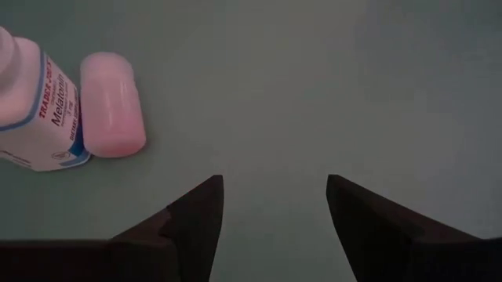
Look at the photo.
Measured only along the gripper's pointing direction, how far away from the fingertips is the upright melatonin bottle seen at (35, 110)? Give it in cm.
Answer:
1.8 cm
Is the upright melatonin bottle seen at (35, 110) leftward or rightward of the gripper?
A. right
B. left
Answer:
B. left
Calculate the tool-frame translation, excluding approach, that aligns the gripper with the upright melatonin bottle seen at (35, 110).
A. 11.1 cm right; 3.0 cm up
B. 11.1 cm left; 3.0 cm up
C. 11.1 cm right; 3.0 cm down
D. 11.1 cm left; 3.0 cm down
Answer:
B. 11.1 cm left; 3.0 cm up
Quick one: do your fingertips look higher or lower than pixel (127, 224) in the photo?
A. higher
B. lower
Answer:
A. higher
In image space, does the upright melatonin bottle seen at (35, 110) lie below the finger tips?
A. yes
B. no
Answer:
B. no
